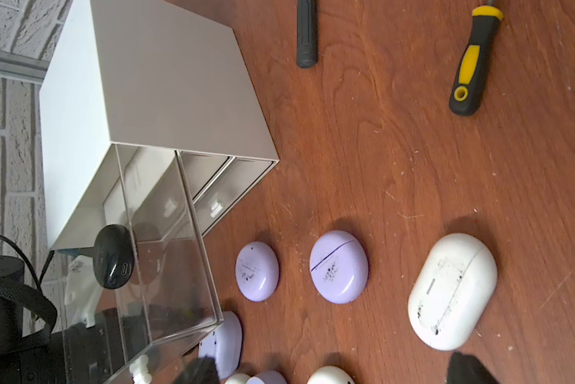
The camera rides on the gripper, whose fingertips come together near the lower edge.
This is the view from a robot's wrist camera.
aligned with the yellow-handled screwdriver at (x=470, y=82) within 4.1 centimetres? no
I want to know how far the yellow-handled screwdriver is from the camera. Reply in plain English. Seen from the camera, the yellow-handled screwdriver lies at a depth of 22.2 centimetres.
